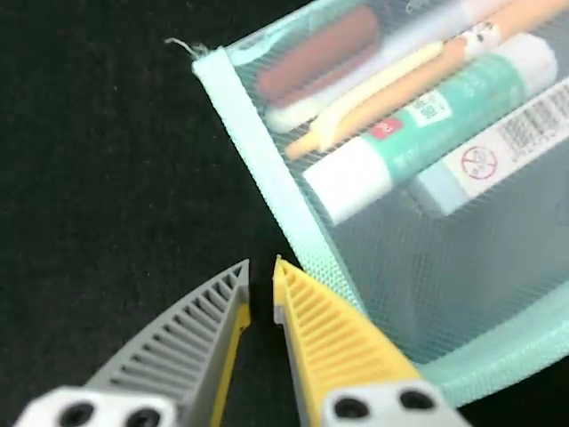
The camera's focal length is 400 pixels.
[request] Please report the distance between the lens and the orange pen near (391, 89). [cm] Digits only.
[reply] 13.3
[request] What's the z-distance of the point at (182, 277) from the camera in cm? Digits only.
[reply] 13.3
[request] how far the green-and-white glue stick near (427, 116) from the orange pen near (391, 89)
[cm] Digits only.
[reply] 1.5
